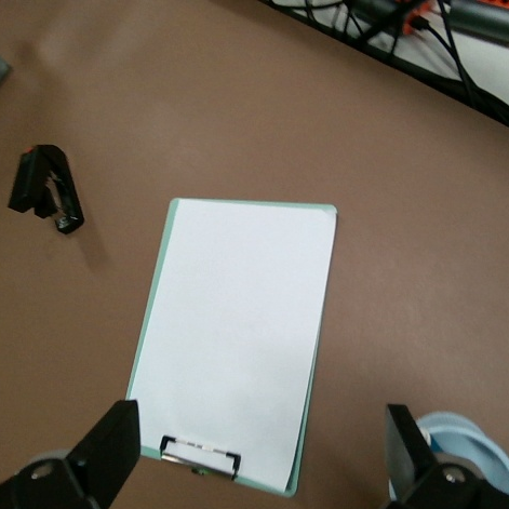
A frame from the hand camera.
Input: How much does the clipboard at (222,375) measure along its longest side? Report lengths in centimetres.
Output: 30.5
